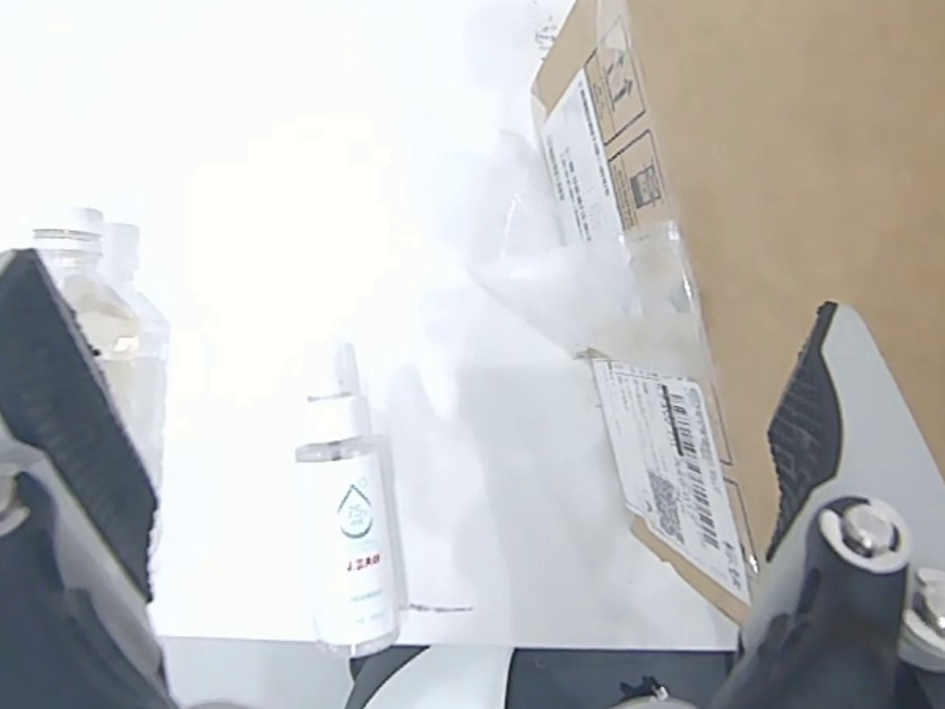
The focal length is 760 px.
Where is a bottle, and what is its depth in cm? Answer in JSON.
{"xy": [344, 495], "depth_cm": 33.6}
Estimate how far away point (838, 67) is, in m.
0.179
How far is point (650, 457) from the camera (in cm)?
31.3
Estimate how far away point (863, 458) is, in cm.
9.5
